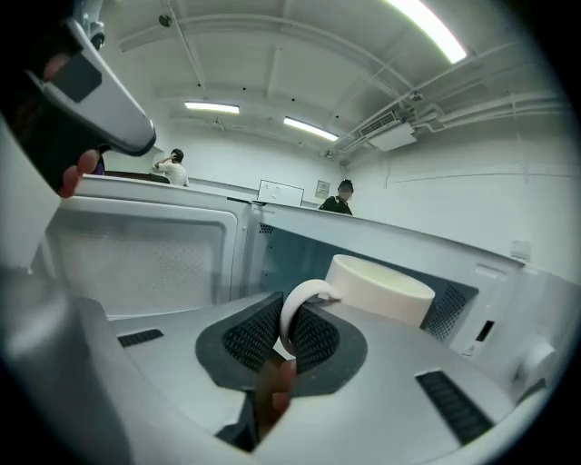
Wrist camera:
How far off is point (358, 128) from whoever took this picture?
about 230.1 cm
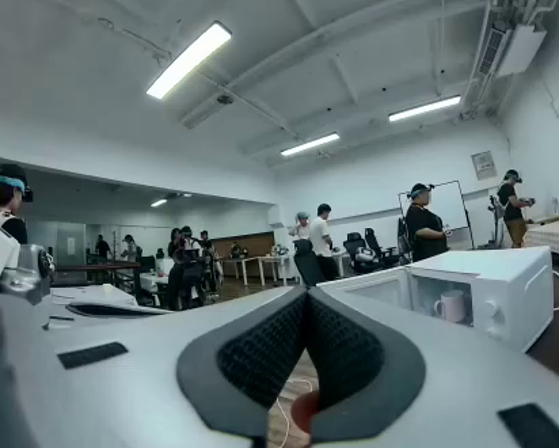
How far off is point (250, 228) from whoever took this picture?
about 628.3 cm
